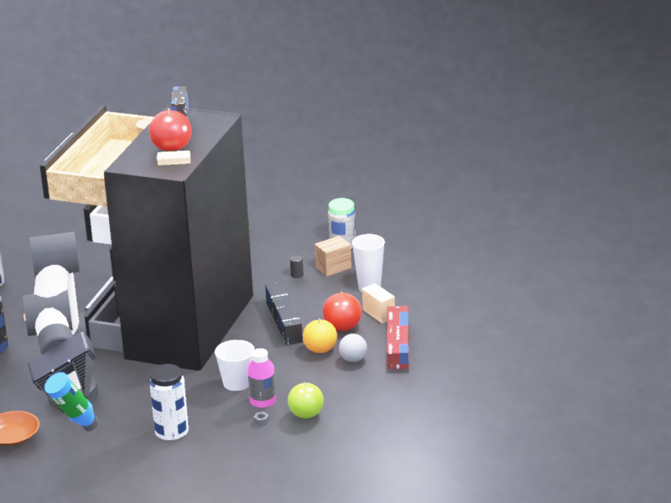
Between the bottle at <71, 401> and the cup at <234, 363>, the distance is 1.7 ft.
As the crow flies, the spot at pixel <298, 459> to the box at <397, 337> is 1.3 ft.
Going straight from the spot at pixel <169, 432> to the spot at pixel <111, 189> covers 1.6 ft.
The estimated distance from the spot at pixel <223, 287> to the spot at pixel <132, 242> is 0.8 ft.
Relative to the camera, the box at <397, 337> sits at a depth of 12.0 ft.
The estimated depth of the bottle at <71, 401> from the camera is 10.1 ft.
